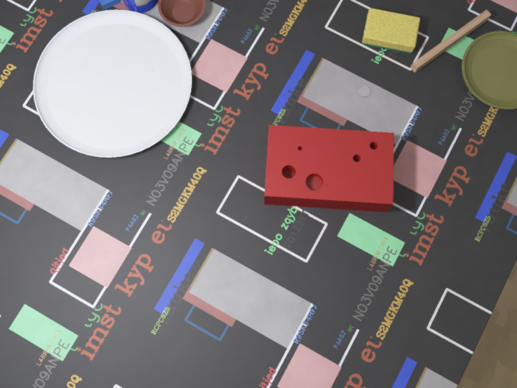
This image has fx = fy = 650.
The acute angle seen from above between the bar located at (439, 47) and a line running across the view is 37 degrees.
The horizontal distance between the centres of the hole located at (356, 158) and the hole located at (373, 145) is 3.5 centimeters.
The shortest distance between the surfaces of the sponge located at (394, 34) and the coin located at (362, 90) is 7.8 centimeters.
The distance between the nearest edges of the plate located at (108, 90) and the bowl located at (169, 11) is 0.8 centimeters.
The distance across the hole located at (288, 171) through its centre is 2.3 centimeters.
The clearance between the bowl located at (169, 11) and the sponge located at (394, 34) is 28.4 centimeters.
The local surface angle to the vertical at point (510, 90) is 90 degrees.
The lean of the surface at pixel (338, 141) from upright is 90 degrees.
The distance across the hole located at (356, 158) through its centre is 1.3 centimeters.
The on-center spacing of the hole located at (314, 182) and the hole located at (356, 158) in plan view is 8.0 centimeters.
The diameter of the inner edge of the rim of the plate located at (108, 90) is 27.0 centimeters.
